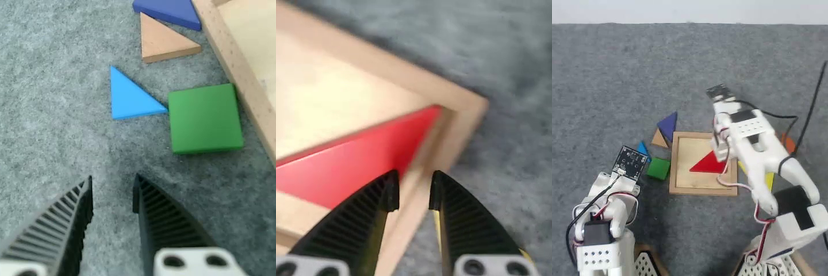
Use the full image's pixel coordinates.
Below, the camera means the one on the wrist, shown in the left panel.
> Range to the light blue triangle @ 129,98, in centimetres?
~14.3 centimetres
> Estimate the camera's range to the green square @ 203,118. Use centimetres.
~13.0 centimetres
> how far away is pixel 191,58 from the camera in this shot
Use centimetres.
~14.4 centimetres
